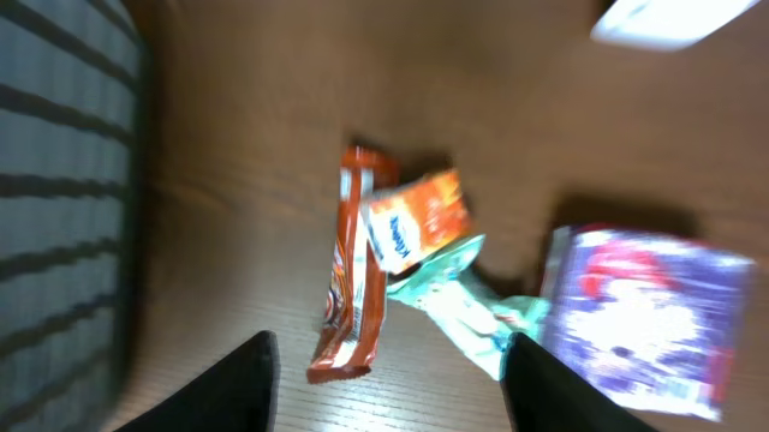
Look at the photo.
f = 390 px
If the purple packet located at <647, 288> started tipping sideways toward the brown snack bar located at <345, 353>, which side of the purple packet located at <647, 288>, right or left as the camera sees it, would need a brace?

Left.

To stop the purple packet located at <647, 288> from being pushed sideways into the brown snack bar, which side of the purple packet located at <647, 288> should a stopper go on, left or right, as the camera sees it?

Left.

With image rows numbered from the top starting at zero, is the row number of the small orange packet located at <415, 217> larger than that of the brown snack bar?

No.

